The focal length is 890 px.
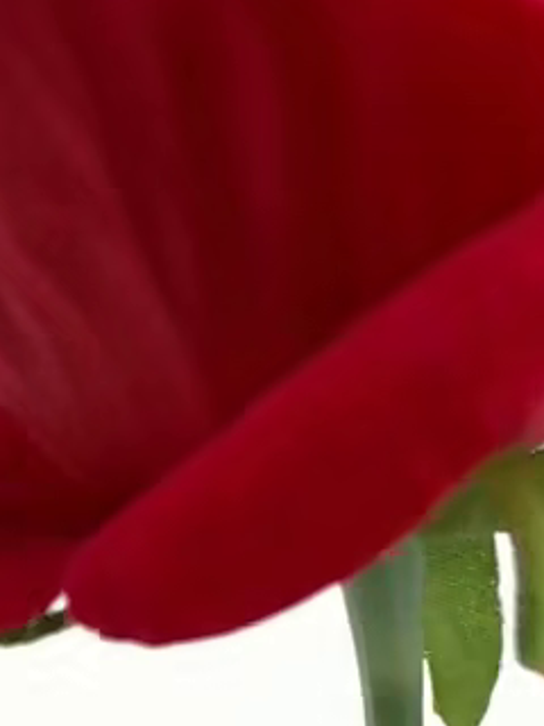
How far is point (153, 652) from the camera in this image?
39.1 cm

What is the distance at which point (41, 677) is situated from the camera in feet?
1.200

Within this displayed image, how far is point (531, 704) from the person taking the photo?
48.0 cm

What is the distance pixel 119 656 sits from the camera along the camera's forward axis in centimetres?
38.4

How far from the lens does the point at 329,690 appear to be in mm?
425
